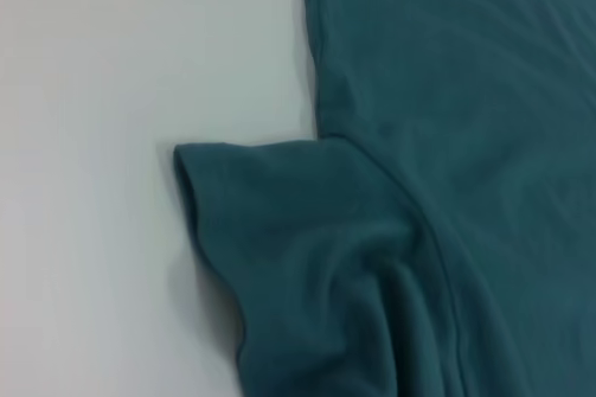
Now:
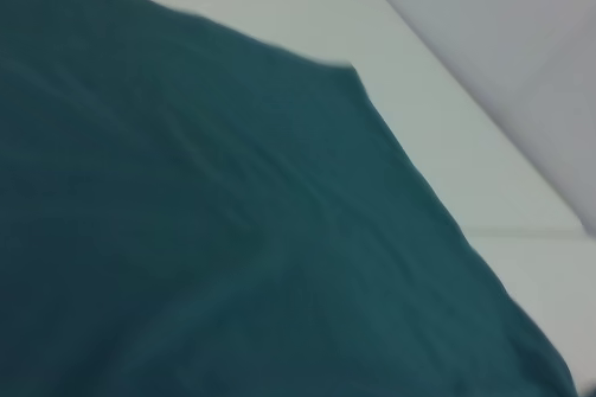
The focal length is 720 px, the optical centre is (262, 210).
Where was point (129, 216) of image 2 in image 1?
[517, 62]
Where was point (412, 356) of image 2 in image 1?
out of view
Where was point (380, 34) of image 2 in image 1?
out of view
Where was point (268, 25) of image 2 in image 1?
out of view
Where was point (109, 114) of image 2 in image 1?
out of view
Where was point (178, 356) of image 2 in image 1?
[552, 182]
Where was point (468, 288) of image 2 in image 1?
out of view
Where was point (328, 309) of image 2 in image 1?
out of view
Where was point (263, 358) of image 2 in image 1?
out of view
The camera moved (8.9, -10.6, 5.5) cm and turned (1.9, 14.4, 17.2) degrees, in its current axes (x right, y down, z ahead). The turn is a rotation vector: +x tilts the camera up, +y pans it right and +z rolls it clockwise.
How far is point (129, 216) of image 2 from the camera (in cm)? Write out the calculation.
Match in image 1: (517, 62)
Lens distortion: small
With the camera's turn undone = (517, 62) rotated by (-1.9, -14.4, -17.2) degrees = (280, 54)
Disparity in y = 54 - 216 = -162 px
Pixels from centre = 54 - 210 = -156 px
Depth = (focal length * move down - pixels from centre * move ahead) / disparity = (720 * (-10.6) - (-156) * 5.5) / (-162) = (-7632 - (-858)) / (-162) = -6774 / (-162) = 41.8 cm
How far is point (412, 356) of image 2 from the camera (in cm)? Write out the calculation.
Match in image 1: out of view, so can't triangulate
Depth by eye ≈ 47.7 cm
